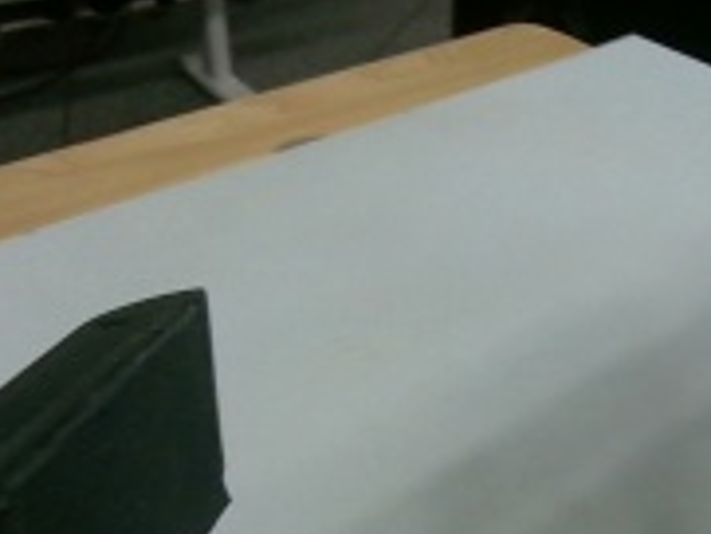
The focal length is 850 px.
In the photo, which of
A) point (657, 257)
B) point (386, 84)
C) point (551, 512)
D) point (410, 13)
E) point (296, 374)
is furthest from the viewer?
point (410, 13)

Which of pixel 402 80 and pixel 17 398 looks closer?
pixel 17 398

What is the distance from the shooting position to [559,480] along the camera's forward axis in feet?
0.871

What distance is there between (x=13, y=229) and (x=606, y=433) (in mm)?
287

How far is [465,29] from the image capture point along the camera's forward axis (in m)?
1.538

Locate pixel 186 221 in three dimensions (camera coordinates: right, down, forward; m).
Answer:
(-0.071, -0.019, 0.387)

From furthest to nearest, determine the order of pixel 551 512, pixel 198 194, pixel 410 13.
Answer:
pixel 410 13
pixel 198 194
pixel 551 512

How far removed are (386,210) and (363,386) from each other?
0.377ft

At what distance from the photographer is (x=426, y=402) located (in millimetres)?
296

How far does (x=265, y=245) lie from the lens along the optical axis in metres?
0.372

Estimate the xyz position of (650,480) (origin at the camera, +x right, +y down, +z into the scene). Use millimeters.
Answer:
(96, 70, 264)

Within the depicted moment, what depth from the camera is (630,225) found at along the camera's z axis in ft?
1.259

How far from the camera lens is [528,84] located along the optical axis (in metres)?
0.505

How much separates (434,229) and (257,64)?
169.4 cm

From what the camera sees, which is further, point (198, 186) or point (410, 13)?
point (410, 13)

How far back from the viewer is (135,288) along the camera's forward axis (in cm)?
35.1

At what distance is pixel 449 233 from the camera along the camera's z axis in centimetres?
37.9

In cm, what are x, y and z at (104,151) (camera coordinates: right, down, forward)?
(-12.9, -6.0, 47.9)

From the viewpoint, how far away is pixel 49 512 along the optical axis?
0.069 m

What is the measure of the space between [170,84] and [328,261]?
1645 millimetres

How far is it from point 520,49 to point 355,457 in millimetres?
401

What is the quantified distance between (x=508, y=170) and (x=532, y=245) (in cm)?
6.5

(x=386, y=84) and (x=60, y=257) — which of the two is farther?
(x=386, y=84)
